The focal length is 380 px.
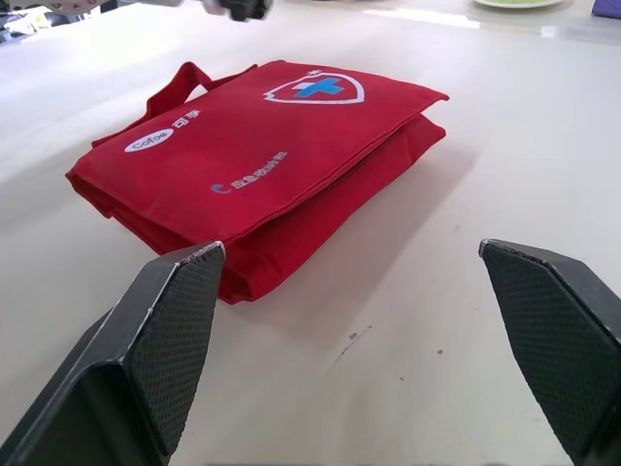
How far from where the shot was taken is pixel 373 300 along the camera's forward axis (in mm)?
182

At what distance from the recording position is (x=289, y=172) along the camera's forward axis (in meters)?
0.186

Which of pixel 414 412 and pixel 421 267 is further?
pixel 421 267

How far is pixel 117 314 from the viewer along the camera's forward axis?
6.4 cm

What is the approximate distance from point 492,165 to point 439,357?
0.480 feet

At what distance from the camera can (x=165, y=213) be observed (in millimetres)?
178

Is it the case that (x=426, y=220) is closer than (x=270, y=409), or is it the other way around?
(x=270, y=409)

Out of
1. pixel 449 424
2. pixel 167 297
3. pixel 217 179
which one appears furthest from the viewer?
pixel 217 179

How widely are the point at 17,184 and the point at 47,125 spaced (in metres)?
0.103

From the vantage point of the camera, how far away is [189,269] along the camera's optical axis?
79 mm

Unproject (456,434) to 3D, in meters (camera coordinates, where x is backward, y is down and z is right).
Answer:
(-0.135, 0.073, 0.052)

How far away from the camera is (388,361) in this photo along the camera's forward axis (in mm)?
159

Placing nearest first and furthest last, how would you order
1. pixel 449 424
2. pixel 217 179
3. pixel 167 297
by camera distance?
1. pixel 167 297
2. pixel 449 424
3. pixel 217 179

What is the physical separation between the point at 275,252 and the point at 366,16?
1.488 ft

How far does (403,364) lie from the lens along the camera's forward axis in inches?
6.21

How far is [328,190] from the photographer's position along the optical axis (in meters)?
0.195

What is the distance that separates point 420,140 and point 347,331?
13.2cm

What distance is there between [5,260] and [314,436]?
0.741 ft

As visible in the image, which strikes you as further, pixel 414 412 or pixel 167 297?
pixel 414 412

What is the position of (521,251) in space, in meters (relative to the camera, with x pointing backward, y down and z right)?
(-0.084, 0.004, 0.047)

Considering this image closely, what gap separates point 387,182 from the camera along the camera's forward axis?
0.224 meters

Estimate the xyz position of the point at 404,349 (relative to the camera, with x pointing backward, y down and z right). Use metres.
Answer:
(-0.162, 0.050, 0.039)
